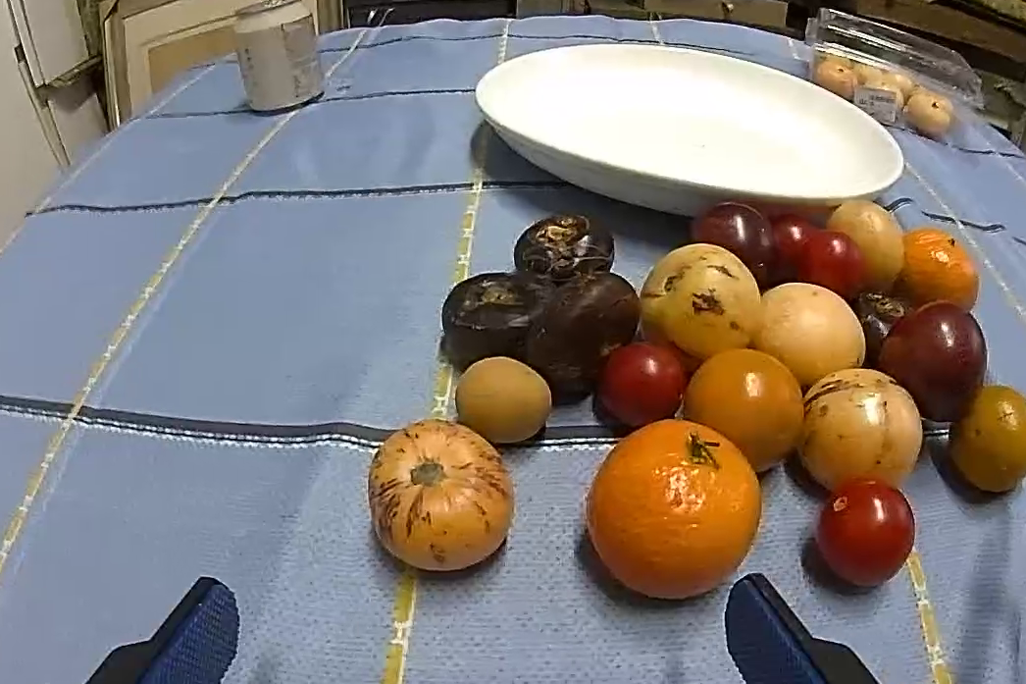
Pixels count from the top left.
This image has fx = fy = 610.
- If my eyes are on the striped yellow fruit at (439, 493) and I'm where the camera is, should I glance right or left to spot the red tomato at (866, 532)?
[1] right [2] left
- 1
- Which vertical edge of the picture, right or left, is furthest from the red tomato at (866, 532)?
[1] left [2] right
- 1
